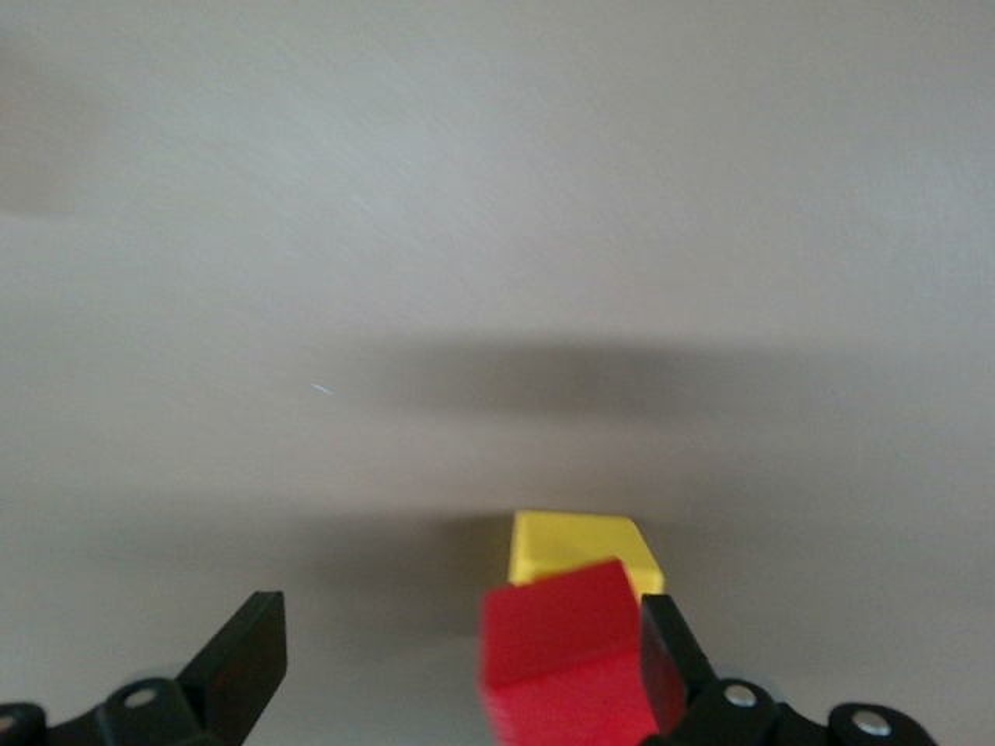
displacement to the red block, fingertip origin, gripper axes
Measure in m. Return JSON. Use signs: + is left and up and forward. Answer: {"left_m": -0.027, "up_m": -0.026, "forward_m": 0.005}
Looking down from my wrist, is the yellow cube off to my left? Return JSON. Answer: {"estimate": false}
how far in front of the tool tip is the yellow cube, along the approach
Measure in m. Return JSON. Answer: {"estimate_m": 0.069}
